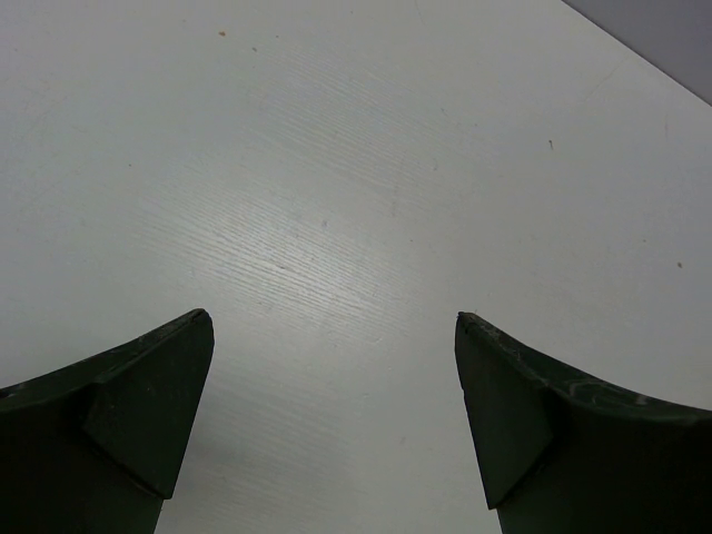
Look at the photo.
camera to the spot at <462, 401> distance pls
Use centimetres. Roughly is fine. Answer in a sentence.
The range from the camera to the spot at <462, 401> is 38 cm.
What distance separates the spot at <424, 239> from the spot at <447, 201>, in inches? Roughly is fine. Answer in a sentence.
Between the spot at <424, 239> and the spot at <447, 201>, the distance is 2 in.
